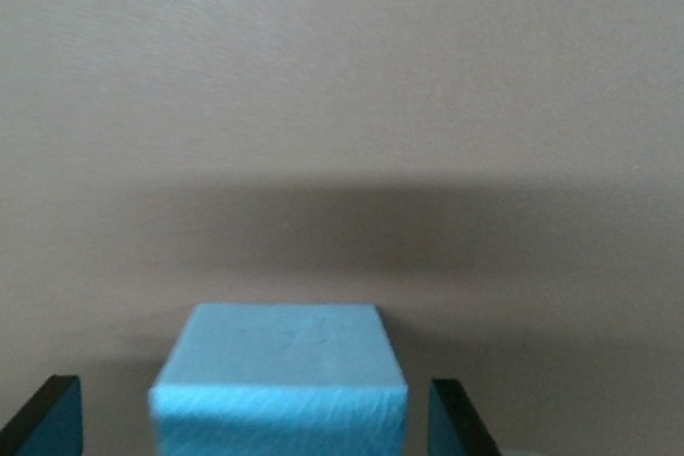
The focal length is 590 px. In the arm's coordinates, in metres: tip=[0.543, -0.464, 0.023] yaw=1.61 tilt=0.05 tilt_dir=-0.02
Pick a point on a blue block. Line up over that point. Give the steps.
Blue block: pixel (278, 412)
Spot straight below the gripper: (257, 390)
Offset right in the image ≈ 0.007 m
Offset up in the image ≈ 0.013 m, after correcting for the viewing angle (in raw pixels, the point is below the landing spot)
Image right, in the arm's axes = (cos(yaw), sin(yaw)) = (cos(1.61), sin(1.61)) = (-0.039, 0.999)
Image up, in the arm's axes = (-sin(yaw), cos(yaw)) = (-0.999, -0.039)
Move = offset right × image right + offset up × image up = 0.007 × (-0.039, 0.999) + 0.013 × (-0.999, -0.039) = (-0.013, 0.006) m
New position = tip + move = (0.543, -0.464) + (-0.013, 0.006) = (0.530, -0.458) m
Distance to move = √((-0.013)² + 0.006²) = 0.014 m
Lined up before moving (within 0.02 m)? 0.014 < 0.02, so yes
